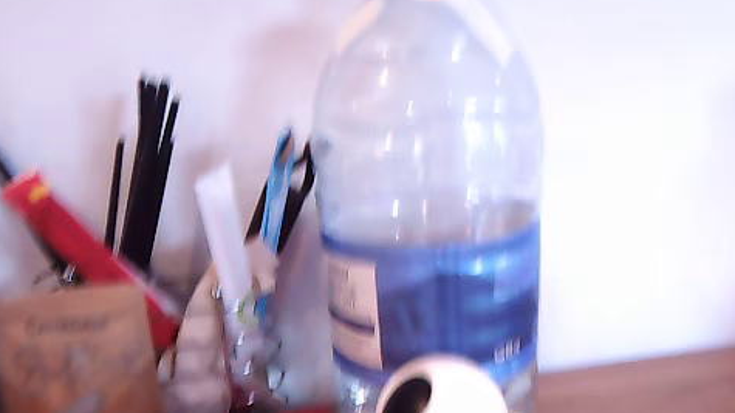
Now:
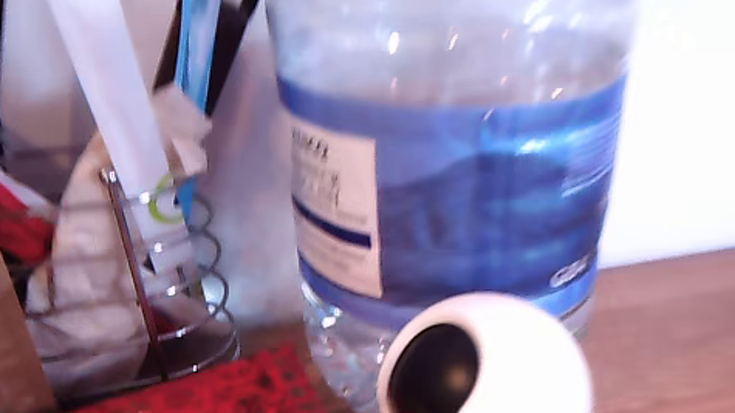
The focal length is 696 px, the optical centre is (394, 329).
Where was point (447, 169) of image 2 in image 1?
[418, 284]
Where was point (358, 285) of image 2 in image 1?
[367, 363]
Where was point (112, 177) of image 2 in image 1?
[217, 294]
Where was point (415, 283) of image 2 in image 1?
[403, 358]
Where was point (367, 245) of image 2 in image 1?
[372, 333]
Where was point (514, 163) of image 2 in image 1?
[459, 277]
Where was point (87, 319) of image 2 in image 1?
[193, 389]
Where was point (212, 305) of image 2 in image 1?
[273, 384]
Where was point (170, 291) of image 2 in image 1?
[246, 372]
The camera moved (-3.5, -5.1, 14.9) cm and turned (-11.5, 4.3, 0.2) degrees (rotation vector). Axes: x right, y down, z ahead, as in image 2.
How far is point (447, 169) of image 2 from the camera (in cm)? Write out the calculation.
Match in image 1: (418, 284)
Lens distortion: small
Corrected for the turn = (418, 284) rotated by (11.5, -4.3, -0.2) degrees = (365, 140)
Parallax in x = 365 - 447 = -82 px
Pixels from centre = 365 - 394 = -29 px
Depth = (focal length * move right - pixels from centre * move ahead) / parallax = (696 * (-3.5) - (-29) * 14.9) / (-82) = (-2436 - (-432.1)) / (-82) = -2003.9 / (-82) = 24.4 cm
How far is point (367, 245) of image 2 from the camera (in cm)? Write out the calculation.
Match in image 1: (372, 333)
Lens distortion: small
Corrected for the turn = (372, 333) rotated by (11.5, -4.3, -0.2) degrees = (318, 191)
Parallax in y = 191 - 245 = -54 px
Pixels from centre = 191 - 329 = -138 px
Depth = (focal length * move down - pixels from centre * move ahead) / parallax = (696 * (-5.1) - (-138) * 14.9) / (-54) = (-3549.6 - (-2056.2)) / (-54) = -1493.4 / (-54) = 27.7 cm
